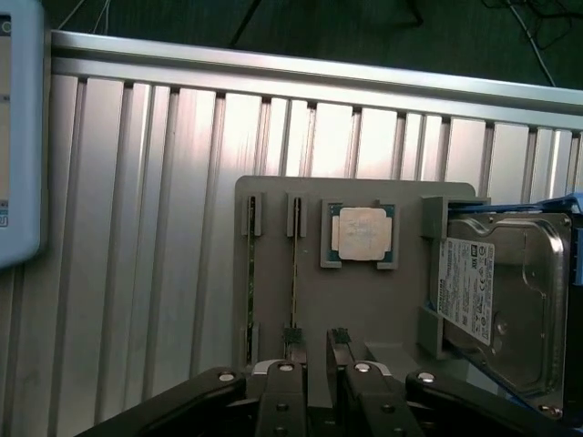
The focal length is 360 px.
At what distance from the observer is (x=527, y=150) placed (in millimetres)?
321

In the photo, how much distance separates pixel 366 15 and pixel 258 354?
116.7cm

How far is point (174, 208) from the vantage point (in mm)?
310

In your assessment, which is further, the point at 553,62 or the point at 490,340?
the point at 553,62

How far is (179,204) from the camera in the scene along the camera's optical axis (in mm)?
310

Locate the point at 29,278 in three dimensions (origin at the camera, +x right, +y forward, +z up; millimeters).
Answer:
(-226, 307, -48)

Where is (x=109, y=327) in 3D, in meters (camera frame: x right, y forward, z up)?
(-0.157, 0.310, -0.091)

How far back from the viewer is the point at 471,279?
0.237m

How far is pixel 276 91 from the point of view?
1.023 feet

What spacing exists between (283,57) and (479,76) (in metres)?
1.087

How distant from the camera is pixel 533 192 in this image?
319 millimetres

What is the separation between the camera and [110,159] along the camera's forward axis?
1.010ft

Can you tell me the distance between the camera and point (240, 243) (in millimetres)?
307

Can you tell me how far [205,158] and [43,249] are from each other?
6.32 inches

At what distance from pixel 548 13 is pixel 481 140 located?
1.241m

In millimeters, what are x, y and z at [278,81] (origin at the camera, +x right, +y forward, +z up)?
(-11, 313, 124)

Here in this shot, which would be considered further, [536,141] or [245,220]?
[536,141]

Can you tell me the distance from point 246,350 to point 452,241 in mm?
181

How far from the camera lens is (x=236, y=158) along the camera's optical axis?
0.311 meters

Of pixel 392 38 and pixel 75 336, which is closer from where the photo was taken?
pixel 75 336

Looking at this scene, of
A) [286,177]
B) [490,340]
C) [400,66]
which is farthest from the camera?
[400,66]

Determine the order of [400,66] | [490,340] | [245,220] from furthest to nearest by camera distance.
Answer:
1. [400,66]
2. [245,220]
3. [490,340]

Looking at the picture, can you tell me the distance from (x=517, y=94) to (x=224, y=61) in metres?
0.261
